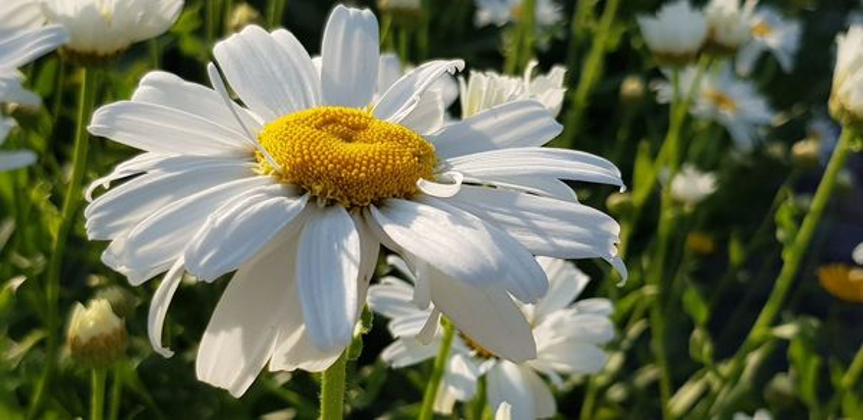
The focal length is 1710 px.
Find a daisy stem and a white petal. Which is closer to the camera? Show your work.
Daisy stem: at (798, 246), depth ~ 39.9 cm
White petal: at (462, 246), depth ~ 25.6 cm
Depths: 25.6 < 39.9
Closer: white petal
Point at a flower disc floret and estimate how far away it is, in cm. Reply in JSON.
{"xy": [345, 156], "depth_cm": 27.8}
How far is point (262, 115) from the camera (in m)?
0.300
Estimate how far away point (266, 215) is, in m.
0.261
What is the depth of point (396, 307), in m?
0.369
